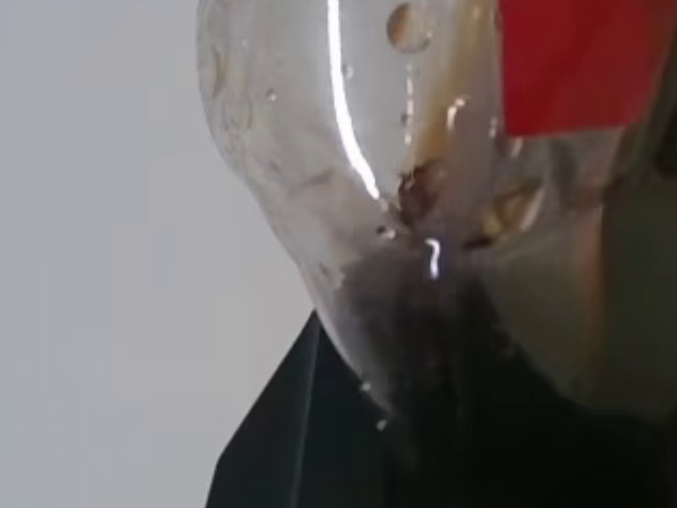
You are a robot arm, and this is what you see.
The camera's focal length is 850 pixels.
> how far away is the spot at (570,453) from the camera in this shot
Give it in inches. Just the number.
2.5
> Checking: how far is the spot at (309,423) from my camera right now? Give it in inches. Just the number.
2.6
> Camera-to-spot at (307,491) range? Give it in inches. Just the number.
2.5
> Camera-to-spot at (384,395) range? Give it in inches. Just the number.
2.5
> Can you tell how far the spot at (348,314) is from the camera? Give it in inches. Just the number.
2.5
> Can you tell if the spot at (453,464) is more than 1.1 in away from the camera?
Yes.
